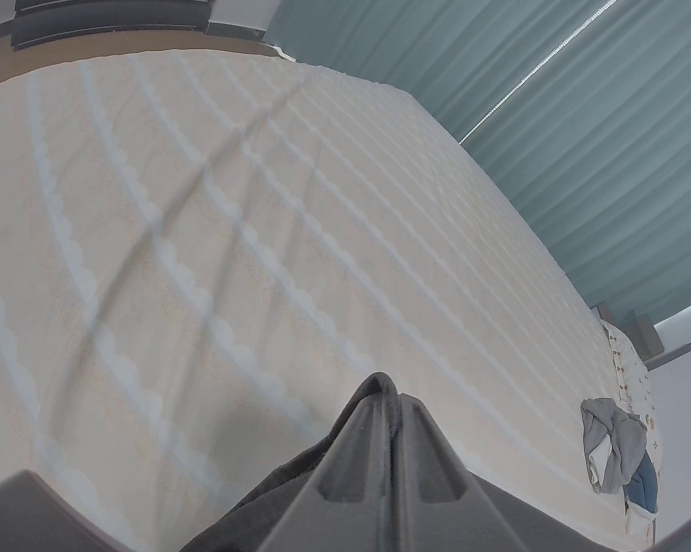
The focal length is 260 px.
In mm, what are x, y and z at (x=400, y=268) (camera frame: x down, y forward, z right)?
(-9, 342, 73)

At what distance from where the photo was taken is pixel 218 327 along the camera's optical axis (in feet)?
0.650

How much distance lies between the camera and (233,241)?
0.239 metres

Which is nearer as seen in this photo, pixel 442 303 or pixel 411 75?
pixel 442 303

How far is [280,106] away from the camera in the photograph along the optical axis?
399 millimetres

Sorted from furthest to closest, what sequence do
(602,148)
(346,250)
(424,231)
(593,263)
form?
(593,263)
(602,148)
(424,231)
(346,250)

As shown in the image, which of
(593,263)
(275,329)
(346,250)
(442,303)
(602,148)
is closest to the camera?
(275,329)

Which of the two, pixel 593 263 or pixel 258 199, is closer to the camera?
pixel 258 199

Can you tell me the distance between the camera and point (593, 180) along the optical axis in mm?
941

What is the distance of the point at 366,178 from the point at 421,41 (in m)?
1.400

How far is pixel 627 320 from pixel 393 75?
222.2cm

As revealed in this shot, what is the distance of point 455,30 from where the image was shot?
0.985m

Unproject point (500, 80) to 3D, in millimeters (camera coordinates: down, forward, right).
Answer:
(-1014, 994, 763)

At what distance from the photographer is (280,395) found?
19.6 centimetres

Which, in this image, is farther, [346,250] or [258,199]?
[346,250]

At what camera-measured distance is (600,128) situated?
2.649ft

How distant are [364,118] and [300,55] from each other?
1.731m

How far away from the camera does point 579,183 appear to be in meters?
0.990

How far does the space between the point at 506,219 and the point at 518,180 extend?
65.9cm

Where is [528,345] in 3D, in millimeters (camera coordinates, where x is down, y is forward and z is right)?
(140, 427, 350)

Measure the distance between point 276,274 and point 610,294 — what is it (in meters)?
1.922

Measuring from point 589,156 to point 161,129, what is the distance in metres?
1.641

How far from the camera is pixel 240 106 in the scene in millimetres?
343
